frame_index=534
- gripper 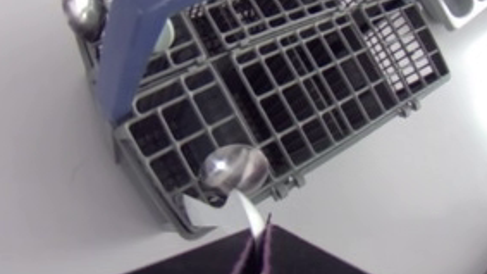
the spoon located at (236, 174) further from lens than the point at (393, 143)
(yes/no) No
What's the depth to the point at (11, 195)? 25.5 cm
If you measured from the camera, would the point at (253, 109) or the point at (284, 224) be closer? The point at (253, 109)
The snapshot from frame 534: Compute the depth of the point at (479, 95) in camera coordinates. 43.1 cm
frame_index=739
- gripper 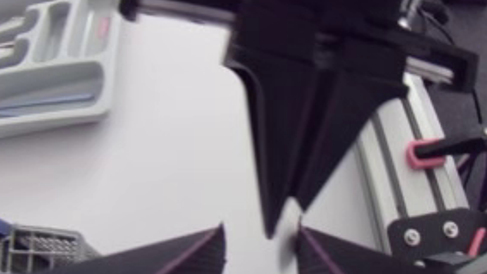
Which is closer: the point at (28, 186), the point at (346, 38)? The point at (346, 38)
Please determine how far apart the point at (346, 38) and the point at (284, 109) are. 3.9 cm
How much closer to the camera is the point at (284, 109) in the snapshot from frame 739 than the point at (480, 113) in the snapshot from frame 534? 26.9 cm
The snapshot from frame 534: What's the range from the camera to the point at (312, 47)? 22.4 cm
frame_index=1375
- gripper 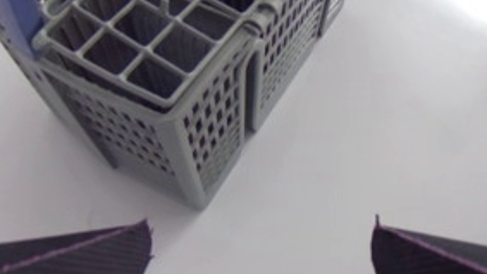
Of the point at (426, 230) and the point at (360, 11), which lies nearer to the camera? The point at (426, 230)
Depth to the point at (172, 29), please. 14.7 cm
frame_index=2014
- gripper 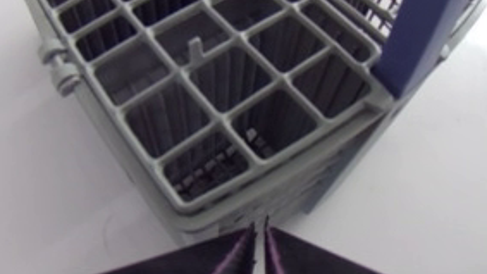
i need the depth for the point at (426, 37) 9.8 cm
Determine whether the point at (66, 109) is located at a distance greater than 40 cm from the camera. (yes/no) No
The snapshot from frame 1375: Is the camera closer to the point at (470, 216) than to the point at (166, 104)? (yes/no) No
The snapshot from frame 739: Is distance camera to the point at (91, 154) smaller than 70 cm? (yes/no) Yes
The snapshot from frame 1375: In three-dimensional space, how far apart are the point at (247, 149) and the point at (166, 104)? 12.8 cm
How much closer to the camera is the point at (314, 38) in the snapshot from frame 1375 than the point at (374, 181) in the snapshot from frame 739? 7.4 cm
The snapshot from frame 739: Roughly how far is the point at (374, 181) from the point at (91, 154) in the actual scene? 30.5 cm
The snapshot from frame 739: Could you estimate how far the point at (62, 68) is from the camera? 44.9 cm
